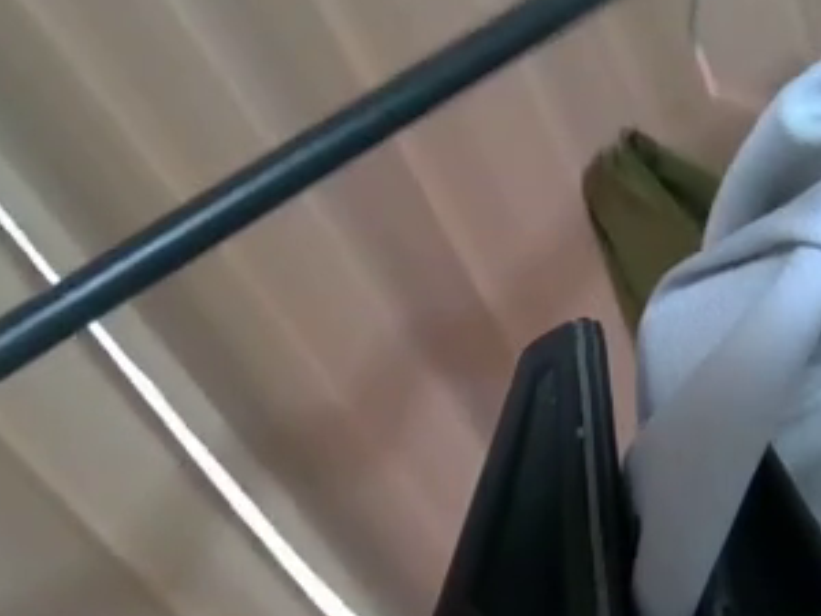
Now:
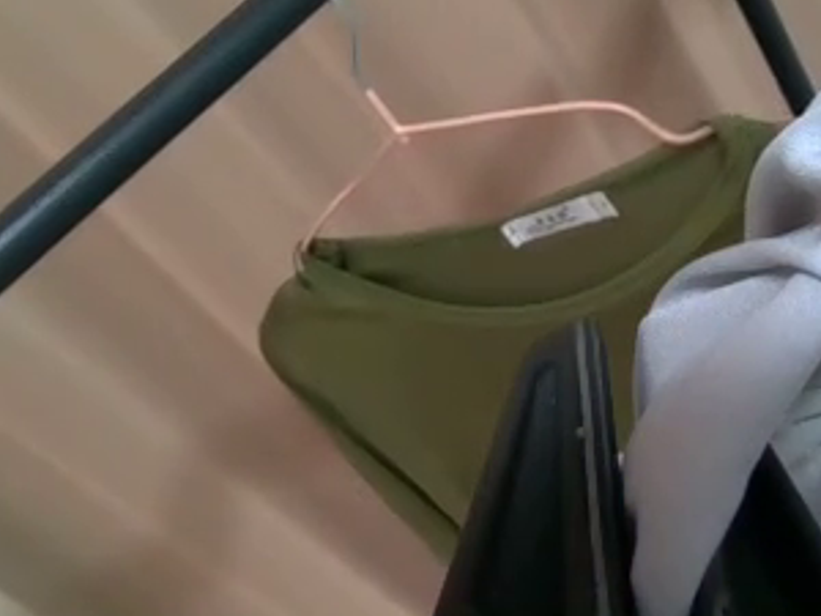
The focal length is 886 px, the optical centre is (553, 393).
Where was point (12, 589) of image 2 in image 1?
[223, 419]
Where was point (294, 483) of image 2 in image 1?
[475, 388]
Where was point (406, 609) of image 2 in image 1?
hidden
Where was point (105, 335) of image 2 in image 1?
[356, 213]
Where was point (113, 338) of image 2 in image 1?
[362, 217]
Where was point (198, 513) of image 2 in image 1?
[389, 393]
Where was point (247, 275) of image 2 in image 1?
[487, 188]
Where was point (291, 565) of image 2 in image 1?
[453, 461]
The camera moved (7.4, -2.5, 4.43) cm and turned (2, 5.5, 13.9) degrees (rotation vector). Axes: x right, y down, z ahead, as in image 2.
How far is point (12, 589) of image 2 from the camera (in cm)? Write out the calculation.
In image 1: (223, 419)
Lens distortion: too large to triangulate
Estimated depth ≈ 61.1 cm
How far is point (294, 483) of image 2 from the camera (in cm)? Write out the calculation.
In image 1: (475, 388)
Lens distortion: small
With the camera's turn undone = (475, 388) rotated by (-2, -5.5, -13.9) degrees = (394, 448)
Disparity in x = 394 - 294 = 100 px
Pixels from centre = 394 - 553 = -159 px
Depth = (focal length * move right - pixels from centre * move ahead) / disparity = (886 * 7.4 - (-159) * 4.43) / 100 = (6556.4 - (-704.37)) / 100 = 7260.77 / 100 = 72.6 cm
